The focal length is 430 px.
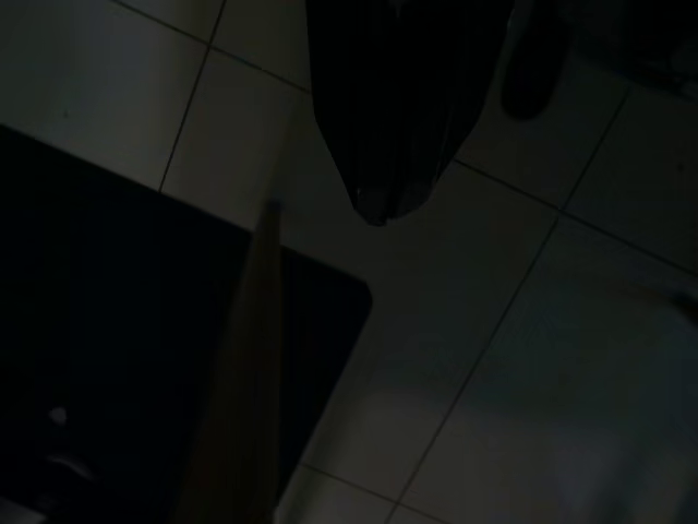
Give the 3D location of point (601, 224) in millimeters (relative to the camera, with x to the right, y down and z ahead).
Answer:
(386, -68, 654)

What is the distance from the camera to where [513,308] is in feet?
2.296

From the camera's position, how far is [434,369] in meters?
0.740

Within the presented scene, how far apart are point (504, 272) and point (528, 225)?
81mm

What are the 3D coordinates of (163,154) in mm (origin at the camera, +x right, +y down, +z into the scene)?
(-286, -178, 669)

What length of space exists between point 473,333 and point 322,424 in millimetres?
316

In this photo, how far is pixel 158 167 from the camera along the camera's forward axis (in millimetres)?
676

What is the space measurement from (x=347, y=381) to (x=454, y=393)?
187 mm

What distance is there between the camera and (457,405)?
29.80 inches

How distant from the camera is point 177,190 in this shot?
26.80 inches

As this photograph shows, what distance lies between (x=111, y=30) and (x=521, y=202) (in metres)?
0.659

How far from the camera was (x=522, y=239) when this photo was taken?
0.669 m

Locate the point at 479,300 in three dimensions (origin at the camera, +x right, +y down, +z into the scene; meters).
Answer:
(0.212, 0.051, 0.700)

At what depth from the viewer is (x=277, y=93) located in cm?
63.4

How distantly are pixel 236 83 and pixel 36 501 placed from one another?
0.894m

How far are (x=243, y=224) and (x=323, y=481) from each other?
504mm

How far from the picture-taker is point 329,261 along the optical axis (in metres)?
0.694

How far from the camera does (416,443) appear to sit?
78.2 centimetres
